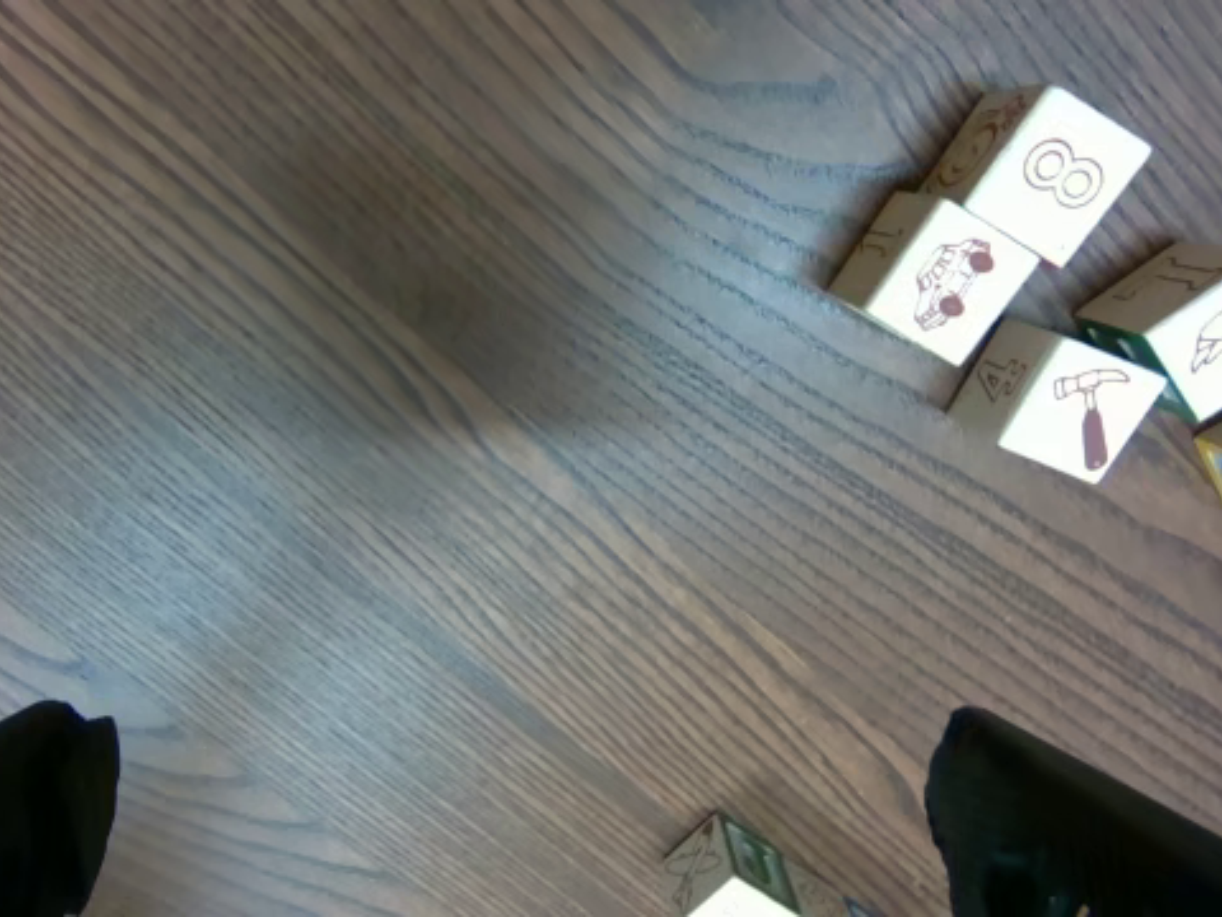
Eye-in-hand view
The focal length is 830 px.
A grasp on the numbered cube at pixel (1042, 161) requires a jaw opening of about 4cm.
